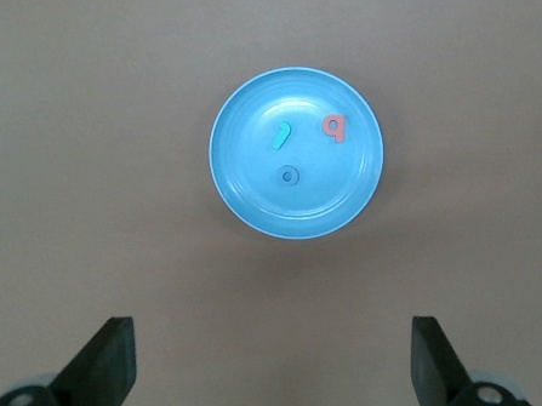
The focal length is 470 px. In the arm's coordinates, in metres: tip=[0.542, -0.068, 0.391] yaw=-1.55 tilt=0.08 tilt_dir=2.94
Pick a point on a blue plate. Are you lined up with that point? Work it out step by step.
Blue plate: pixel (296, 147)
Going straight down, the gripper lands at: (301, 148)
Offset right in the image ≈ -0.006 m
Offset up in the image ≈ 0.002 m
Image right, in the arm's axes = (cos(yaw), sin(yaw)) = (cos(-1.55), sin(-1.55)) = (0.021, -1.000)
Image up, in the arm's axes = (-sin(yaw), cos(yaw)) = (1.000, 0.021)
Move = offset right · image right + offset up · image up = -0.006 · (0.021, -1.000) + 0.002 · (1.000, 0.021) = (0.002, 0.006) m
Target = tip + move = (0.542, -0.068) + (0.002, 0.006) = (0.544, -0.062) m
Length of the move = √(0.002² + 0.006²) = 0.006 m
Lined up (within 0.02 m)? 0.006 < 0.02, so yes
